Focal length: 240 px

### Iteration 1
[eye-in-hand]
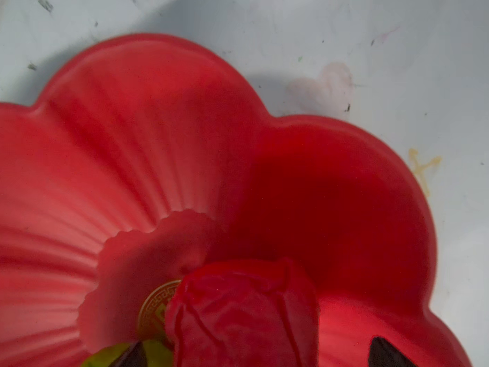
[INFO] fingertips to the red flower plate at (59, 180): Left: 0.09 m / up: 0.05 m / forward: 0.05 m

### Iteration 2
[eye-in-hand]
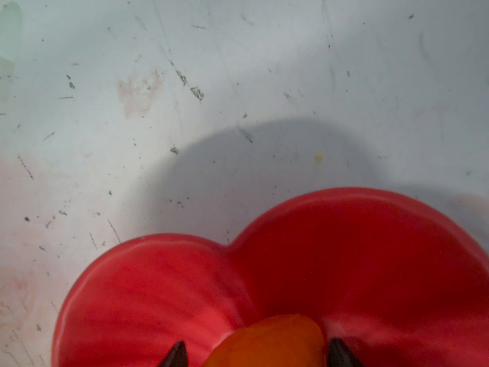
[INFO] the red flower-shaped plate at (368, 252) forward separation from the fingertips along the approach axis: 0.01 m
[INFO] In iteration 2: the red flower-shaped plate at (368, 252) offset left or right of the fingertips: Right: 0.04 m
